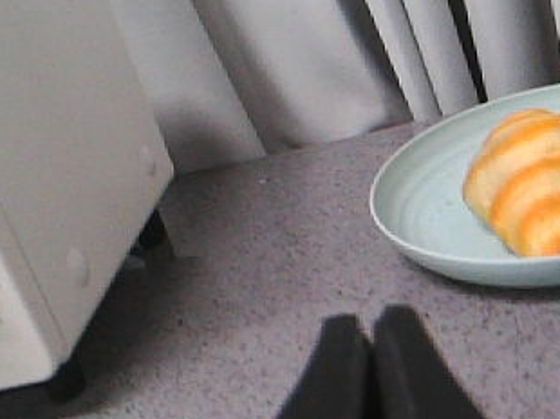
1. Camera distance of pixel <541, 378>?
~13.6 inches
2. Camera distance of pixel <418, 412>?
~3.4 inches
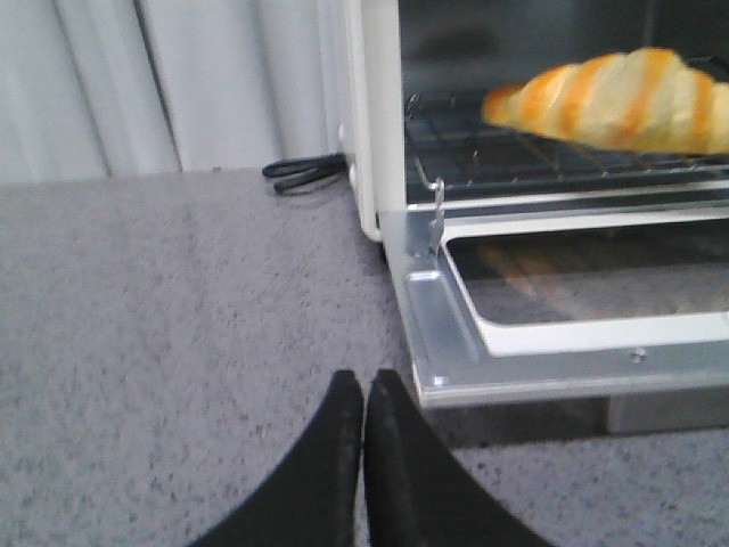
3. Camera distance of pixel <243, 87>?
~22.4 inches
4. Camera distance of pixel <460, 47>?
~18.7 inches
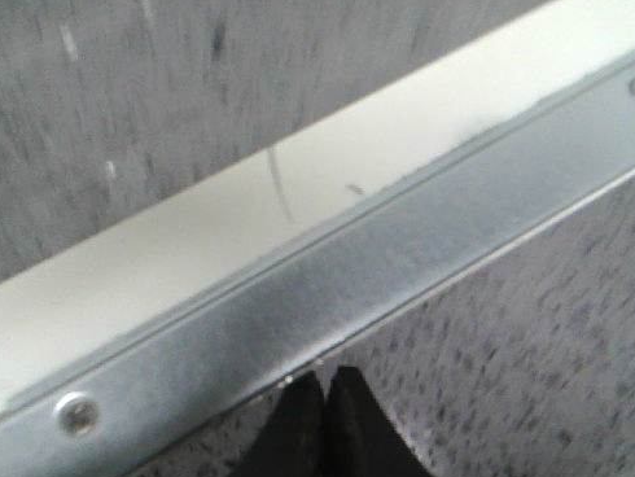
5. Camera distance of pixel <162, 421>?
~4.9 inches
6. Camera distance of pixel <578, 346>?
~6.4 inches
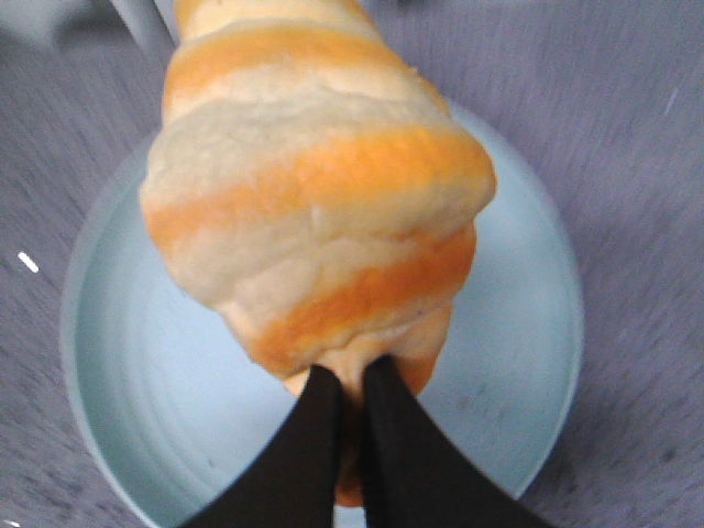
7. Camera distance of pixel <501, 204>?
~9.7 inches
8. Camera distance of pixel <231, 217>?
~4.3 inches
